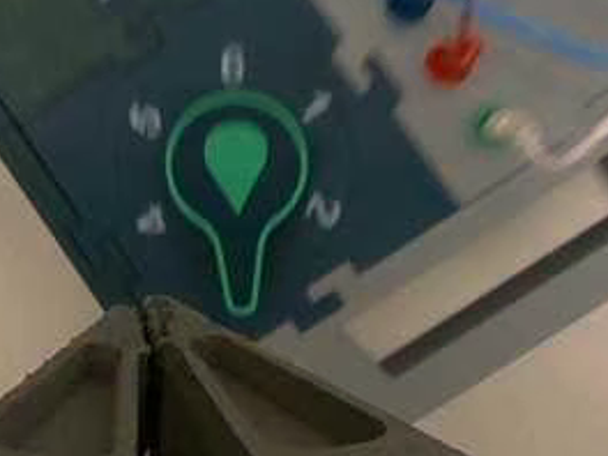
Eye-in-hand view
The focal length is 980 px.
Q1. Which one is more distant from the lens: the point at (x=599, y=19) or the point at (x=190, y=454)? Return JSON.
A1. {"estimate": "point at (x=599, y=19)"}

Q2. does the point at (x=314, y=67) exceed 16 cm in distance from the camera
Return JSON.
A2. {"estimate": true}

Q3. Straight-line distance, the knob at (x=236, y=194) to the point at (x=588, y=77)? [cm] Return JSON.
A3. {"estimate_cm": 11.2}

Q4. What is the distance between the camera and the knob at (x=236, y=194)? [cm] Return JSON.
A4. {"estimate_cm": 29.0}

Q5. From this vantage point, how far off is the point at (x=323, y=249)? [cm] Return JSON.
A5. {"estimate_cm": 31.1}

